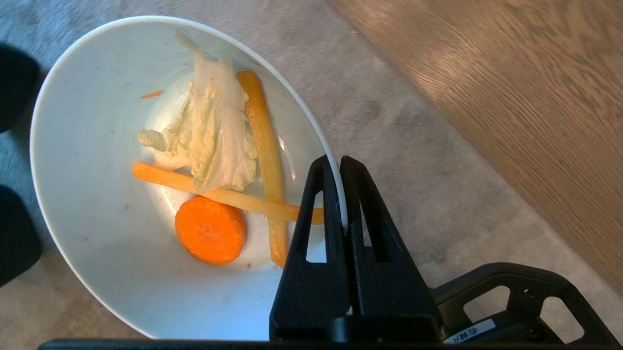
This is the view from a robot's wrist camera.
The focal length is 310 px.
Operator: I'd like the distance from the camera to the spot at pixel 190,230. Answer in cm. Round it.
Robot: About 15 cm.
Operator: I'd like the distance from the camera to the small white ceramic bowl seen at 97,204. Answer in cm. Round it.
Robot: About 14 cm.
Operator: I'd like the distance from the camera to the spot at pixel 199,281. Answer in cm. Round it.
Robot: About 15 cm.
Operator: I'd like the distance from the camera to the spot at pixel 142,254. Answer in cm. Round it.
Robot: About 15 cm.
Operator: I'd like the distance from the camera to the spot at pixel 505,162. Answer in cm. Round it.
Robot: About 71 cm.
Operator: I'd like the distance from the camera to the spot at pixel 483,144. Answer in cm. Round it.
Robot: About 71 cm.
